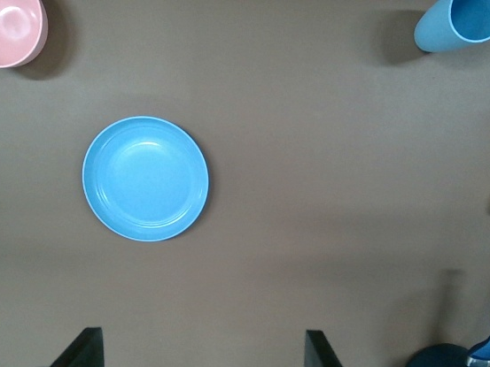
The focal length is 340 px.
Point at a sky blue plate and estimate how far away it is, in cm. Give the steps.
Position in the image: (145, 177)
Opposite edges: (81, 179), (209, 179)
Apparent size = 209 - 81 = 128 px
Actual size ≈ 20.0 cm
Distance from the camera = focal length × actual size / apparent size = 340 × 20.0 / 128 = 53.1 cm
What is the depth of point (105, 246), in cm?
58.1
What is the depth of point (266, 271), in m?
0.59
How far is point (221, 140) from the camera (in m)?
0.55
